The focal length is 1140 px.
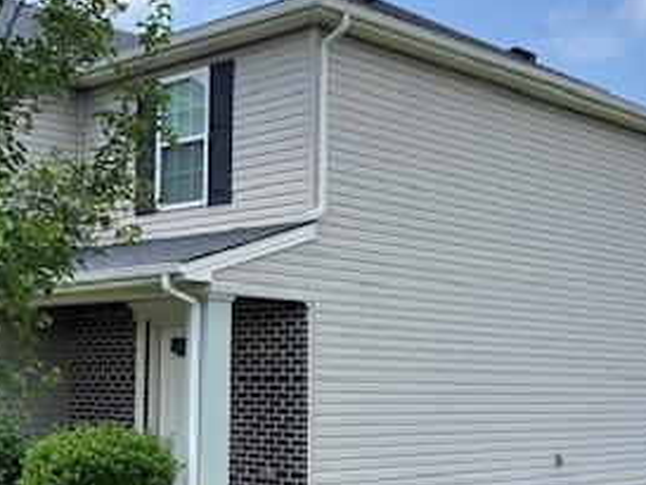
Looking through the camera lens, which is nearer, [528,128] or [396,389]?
[396,389]

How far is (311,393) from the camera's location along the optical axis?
10.7 metres

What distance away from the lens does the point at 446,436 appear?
12.2 m

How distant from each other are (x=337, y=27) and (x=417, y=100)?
60.1 inches

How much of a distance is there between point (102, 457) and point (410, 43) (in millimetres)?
5280

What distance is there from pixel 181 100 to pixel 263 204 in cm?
175

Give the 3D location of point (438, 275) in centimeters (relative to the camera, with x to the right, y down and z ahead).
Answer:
(123, 36, 1226)

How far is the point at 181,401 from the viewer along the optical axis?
11926 mm

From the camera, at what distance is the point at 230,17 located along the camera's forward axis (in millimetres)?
11334

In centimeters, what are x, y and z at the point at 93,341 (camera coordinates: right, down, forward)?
(-262, 114, 1279)

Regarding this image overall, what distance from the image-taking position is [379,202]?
11.6 meters

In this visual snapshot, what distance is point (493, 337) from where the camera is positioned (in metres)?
12.9

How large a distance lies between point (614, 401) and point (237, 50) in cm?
683

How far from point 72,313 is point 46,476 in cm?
396

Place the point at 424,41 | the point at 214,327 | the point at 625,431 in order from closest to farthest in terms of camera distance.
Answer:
1. the point at 214,327
2. the point at 424,41
3. the point at 625,431

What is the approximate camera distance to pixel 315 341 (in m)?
10.8

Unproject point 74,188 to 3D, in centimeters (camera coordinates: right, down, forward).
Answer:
(-123, -27, 556)

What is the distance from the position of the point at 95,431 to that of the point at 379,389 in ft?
10.2

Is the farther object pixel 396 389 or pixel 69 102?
pixel 69 102

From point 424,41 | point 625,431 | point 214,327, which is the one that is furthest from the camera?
point 625,431

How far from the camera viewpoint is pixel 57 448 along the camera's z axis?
9383 mm

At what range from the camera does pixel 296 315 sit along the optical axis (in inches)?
427

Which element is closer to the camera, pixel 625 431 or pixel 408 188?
pixel 408 188
